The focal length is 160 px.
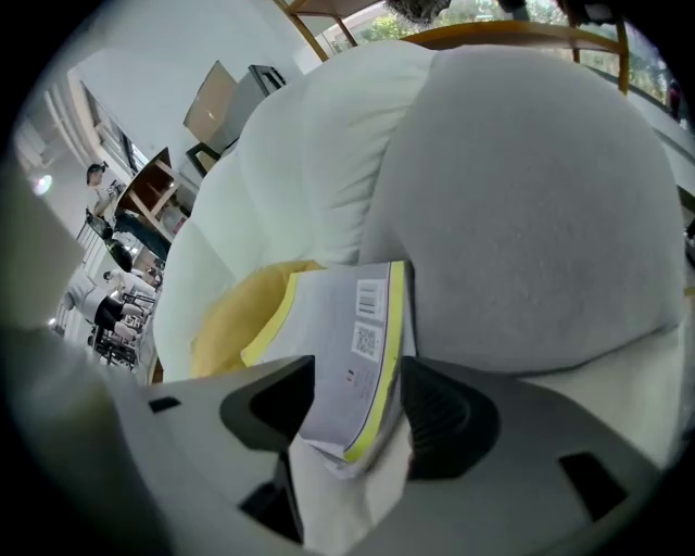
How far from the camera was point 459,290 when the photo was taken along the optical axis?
0.086 metres

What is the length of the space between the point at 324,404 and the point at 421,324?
12.9 cm

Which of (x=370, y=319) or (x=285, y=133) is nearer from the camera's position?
(x=370, y=319)

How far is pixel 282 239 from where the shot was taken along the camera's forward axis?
33.2cm

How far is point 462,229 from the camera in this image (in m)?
0.081

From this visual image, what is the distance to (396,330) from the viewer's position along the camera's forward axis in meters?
0.117

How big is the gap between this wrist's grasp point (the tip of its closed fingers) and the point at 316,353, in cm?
8.9

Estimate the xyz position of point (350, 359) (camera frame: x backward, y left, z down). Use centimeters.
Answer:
(-14.6, 0.4, 7.7)

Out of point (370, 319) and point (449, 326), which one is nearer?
point (449, 326)

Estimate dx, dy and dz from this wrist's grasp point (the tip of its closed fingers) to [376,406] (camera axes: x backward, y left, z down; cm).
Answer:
(-0.2, -2.4, 4.8)

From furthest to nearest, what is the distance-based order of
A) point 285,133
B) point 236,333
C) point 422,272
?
point 236,333 > point 285,133 > point 422,272

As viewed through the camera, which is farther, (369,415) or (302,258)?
(302,258)

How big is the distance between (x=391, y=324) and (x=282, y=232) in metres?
0.301

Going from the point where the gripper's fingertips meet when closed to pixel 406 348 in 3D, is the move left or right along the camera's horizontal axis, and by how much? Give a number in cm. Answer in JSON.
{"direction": "right", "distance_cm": 4.6}

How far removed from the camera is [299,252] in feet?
1.078

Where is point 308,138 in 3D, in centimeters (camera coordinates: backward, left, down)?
(-19.2, 6.6, -20.3)

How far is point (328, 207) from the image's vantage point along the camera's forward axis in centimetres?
21.4

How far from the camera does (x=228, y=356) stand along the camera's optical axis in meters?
0.239

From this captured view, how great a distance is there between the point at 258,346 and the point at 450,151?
0.340 meters

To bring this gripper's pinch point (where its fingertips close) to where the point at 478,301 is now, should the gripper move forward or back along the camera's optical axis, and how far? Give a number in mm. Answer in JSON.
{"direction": "back", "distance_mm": 29}

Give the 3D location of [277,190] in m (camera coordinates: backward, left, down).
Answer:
(-0.281, 0.149, -0.171)

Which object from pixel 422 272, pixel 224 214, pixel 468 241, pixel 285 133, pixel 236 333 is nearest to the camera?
pixel 468 241

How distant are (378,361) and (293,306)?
18.8 centimetres

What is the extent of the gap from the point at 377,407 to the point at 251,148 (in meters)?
0.481

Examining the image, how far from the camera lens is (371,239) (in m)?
0.168

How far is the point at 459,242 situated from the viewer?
0.274 ft

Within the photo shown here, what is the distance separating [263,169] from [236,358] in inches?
14.43
